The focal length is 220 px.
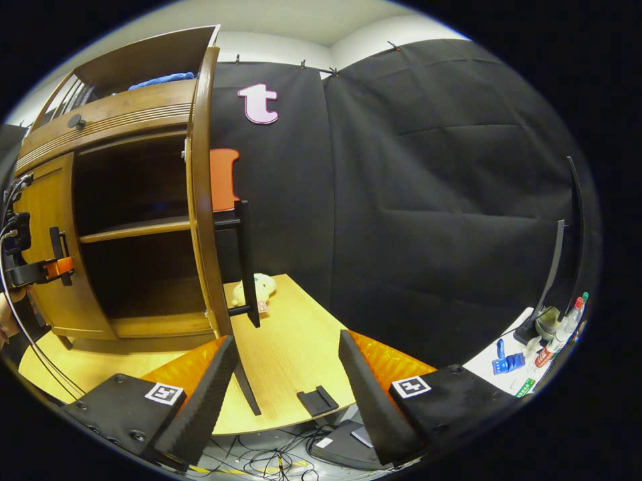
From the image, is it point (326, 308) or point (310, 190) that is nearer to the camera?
point (310, 190)

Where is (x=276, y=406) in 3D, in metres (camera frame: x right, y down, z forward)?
(-0.065, 0.371, 0.289)

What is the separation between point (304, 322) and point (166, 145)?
0.71 m

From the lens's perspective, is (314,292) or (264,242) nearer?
(264,242)

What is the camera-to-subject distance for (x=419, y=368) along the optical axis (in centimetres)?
7.9

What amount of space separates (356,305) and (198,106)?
111.8cm

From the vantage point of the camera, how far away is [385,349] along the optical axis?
0.346 ft

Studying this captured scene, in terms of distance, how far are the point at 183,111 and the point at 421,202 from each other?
83.1cm

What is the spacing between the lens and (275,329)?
0.59 m

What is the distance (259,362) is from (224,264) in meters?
0.67

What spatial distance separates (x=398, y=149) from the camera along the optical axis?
806mm

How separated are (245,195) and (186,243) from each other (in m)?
0.42

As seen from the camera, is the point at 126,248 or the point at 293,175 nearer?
the point at 126,248

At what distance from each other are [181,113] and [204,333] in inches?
22.58

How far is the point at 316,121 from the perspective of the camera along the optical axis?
1018 millimetres

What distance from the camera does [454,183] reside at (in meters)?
0.65

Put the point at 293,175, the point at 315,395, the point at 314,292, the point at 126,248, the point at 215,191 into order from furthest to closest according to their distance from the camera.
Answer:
the point at 314,292 > the point at 293,175 > the point at 215,191 > the point at 126,248 > the point at 315,395

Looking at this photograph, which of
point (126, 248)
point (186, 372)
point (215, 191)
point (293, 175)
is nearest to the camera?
point (186, 372)

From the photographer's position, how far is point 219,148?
0.85 m

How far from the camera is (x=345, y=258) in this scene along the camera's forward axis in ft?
3.65

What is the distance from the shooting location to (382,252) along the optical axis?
0.94 m

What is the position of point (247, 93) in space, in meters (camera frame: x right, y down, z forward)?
(-0.336, -0.892, 0.818)

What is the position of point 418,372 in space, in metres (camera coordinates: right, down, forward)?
(0.051, 0.070, 0.076)
